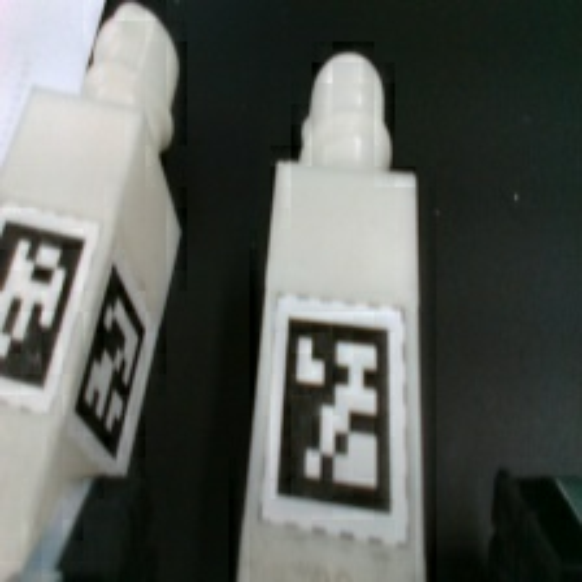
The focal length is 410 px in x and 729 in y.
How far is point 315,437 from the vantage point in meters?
0.070

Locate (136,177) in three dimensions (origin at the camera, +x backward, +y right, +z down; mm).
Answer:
(-93, -36, -14)

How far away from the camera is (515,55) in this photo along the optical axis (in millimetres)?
135

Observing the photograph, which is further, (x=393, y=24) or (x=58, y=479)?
(x=393, y=24)

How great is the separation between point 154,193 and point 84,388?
34 mm

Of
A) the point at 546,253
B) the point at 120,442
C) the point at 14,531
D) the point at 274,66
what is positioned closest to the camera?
the point at 14,531

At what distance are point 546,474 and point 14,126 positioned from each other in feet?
0.547

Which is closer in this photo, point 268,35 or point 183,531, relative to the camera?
point 183,531

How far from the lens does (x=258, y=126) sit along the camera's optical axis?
0.430 ft

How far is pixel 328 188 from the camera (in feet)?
0.279

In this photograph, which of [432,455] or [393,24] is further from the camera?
[393,24]

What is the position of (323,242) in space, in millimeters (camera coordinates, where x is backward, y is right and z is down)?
(-81, 6, -5)

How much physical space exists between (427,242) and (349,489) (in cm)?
6.2

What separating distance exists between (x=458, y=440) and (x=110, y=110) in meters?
0.093

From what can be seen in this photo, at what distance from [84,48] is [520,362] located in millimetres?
149

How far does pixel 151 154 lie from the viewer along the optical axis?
9.9 cm

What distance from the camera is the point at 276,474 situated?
0.223 ft

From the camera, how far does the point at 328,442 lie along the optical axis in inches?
2.72

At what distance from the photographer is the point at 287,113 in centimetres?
13.2

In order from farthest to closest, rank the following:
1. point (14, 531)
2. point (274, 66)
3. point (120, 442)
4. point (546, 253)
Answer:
point (274, 66), point (546, 253), point (120, 442), point (14, 531)

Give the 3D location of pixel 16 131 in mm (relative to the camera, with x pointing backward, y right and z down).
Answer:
(-94, -64, -20)

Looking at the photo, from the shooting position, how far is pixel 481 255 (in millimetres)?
114

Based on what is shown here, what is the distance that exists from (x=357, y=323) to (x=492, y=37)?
0.319 feet
